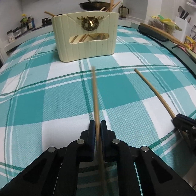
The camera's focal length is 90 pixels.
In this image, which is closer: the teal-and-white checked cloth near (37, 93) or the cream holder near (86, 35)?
the teal-and-white checked cloth
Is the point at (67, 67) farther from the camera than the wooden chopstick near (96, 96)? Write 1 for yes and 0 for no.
1
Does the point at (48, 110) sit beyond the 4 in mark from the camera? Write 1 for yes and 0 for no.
1
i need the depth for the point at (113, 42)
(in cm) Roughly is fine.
22 cm
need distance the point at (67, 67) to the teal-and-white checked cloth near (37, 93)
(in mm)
94 mm
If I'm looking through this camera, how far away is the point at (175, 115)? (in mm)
135 mm
